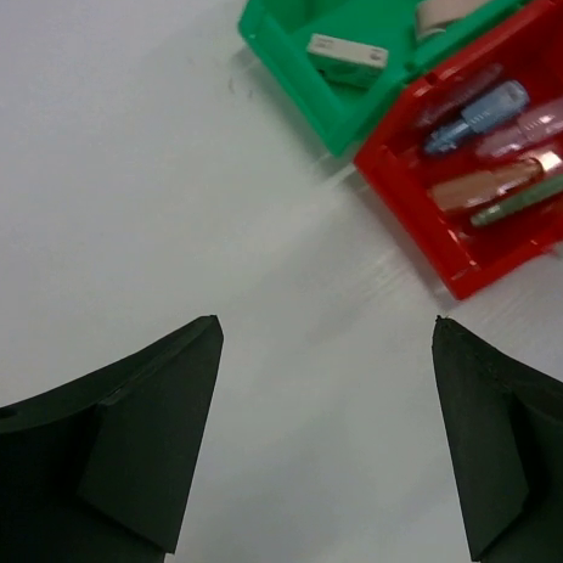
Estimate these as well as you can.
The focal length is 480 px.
The remaining forward travel before the fingers are even with the grey block seen at (345, 55) is 0.24 m.
The tan block seen at (455, 4) lies ahead of the gripper tips, along the gripper axis, by 0.27 m.
The left/right displacement of the grey block seen at (345, 55) relative to the tool tip is 0.01 m right.
Measured left/right from the fingertips, the tan block seen at (455, 4) sits 0.09 m right.
